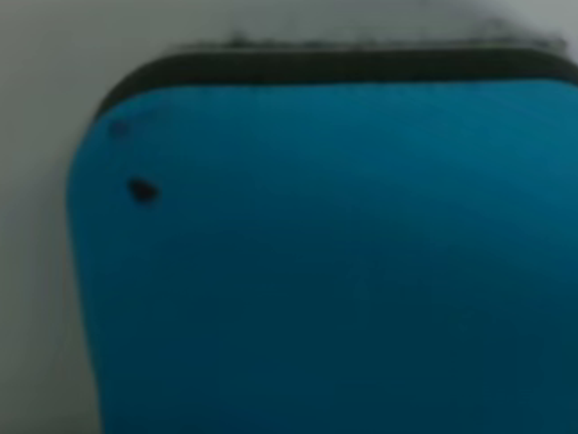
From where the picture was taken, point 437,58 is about 10.1 centimeters away.
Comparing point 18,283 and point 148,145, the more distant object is point 18,283.
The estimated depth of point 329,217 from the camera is 9.9 centimeters.
